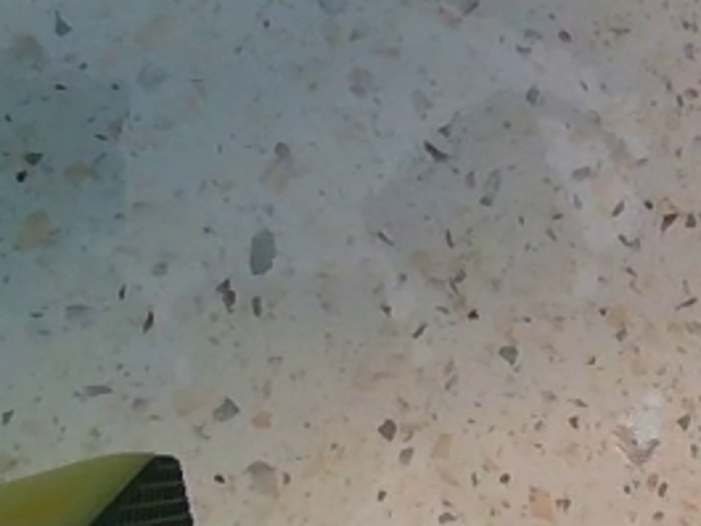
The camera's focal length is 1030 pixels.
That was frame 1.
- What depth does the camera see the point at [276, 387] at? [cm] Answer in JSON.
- {"estimate_cm": 13.6}
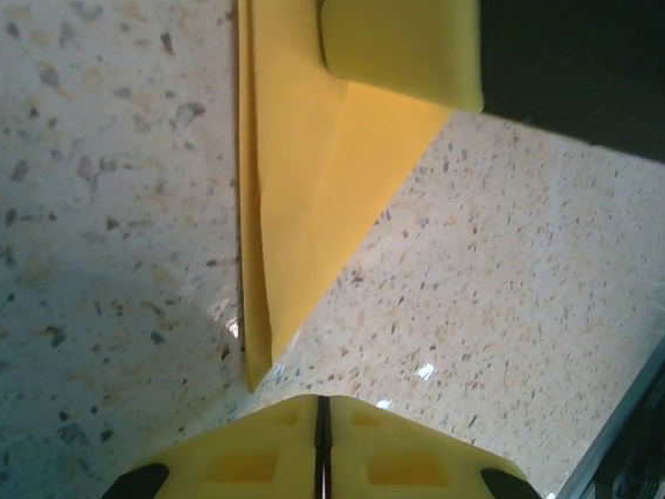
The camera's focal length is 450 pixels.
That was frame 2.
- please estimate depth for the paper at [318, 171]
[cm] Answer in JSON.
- {"estimate_cm": 10.4}
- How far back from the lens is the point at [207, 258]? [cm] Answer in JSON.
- {"estimate_cm": 8.8}
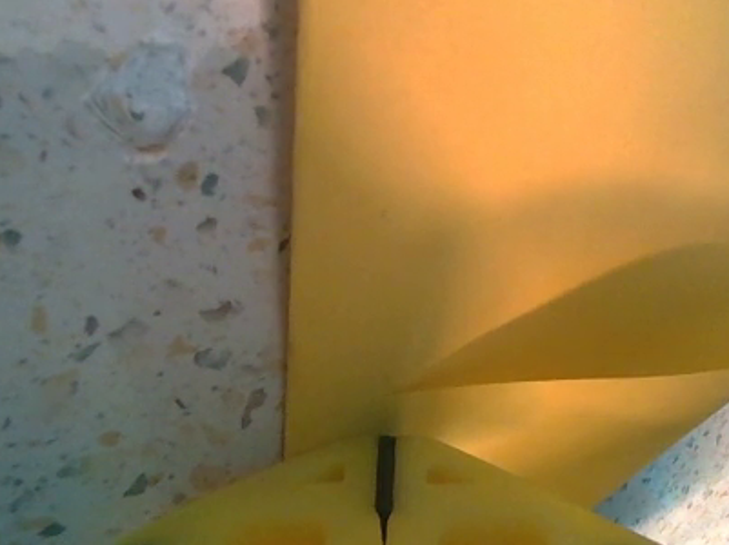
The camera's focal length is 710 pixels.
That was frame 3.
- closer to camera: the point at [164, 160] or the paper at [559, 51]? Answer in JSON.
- {"estimate": "point at [164, 160]"}
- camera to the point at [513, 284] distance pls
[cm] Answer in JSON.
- {"estimate_cm": 9.6}
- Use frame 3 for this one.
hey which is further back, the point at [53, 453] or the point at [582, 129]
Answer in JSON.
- {"estimate": "point at [582, 129]"}
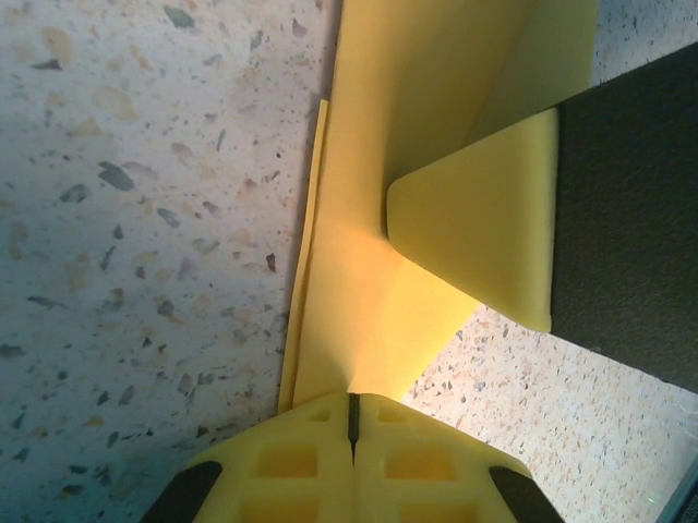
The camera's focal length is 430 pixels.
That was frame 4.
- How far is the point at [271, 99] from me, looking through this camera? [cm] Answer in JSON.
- {"estimate_cm": 7.6}
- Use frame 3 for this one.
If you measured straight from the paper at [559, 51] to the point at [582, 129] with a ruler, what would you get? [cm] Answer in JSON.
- {"estimate_cm": 1.3}
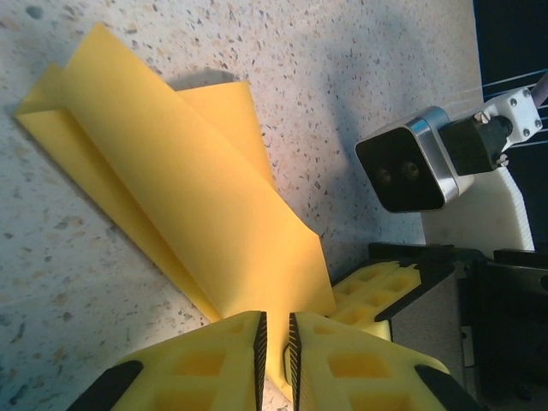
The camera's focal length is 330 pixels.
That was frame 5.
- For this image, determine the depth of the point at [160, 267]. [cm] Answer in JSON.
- {"estimate_cm": 9.9}
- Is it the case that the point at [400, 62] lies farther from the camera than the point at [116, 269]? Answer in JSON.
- {"estimate": true}
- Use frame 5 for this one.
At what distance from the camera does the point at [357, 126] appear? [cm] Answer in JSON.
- {"estimate_cm": 20.0}
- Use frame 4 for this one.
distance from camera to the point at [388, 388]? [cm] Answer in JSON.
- {"estimate_cm": 10.4}
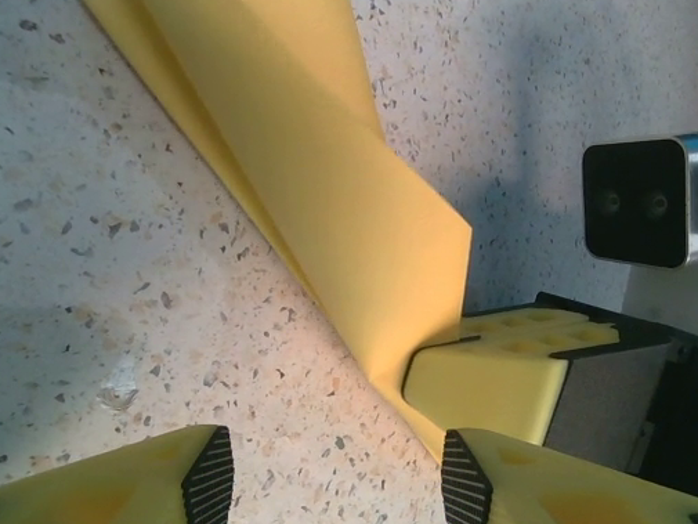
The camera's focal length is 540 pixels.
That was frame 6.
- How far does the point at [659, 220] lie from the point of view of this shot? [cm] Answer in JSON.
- {"estimate_cm": 17.1}
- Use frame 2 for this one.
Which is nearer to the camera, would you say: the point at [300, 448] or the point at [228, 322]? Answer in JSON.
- {"estimate": "point at [300, 448]"}
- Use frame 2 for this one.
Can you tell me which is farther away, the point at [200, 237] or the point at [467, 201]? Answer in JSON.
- {"estimate": "point at [467, 201]"}
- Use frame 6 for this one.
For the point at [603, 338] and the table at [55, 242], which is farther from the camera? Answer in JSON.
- {"estimate": "point at [603, 338]"}
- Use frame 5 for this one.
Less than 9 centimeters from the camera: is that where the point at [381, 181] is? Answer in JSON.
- {"estimate": false}
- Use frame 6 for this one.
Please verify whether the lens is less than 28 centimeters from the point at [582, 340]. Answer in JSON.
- {"estimate": true}
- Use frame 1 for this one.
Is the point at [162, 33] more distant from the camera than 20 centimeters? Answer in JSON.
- {"estimate": false}
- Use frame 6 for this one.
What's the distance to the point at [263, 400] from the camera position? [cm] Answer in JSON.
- {"estimate_cm": 13.6}
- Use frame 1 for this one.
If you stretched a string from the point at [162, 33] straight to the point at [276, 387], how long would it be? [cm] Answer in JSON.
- {"estimate_cm": 4.7}
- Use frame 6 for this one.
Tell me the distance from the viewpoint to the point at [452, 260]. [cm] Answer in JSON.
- {"estimate_cm": 14.0}
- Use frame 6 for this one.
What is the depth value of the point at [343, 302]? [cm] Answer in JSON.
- {"estimate_cm": 13.4}
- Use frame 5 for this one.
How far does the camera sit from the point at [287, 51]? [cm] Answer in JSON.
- {"estimate_cm": 15.4}
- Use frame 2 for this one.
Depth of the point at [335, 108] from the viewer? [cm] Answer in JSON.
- {"estimate_cm": 10.4}
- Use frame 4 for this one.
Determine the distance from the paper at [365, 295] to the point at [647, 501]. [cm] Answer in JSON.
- {"estimate_cm": 27.8}
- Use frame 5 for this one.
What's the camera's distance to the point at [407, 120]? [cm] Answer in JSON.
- {"estimate_cm": 14.6}
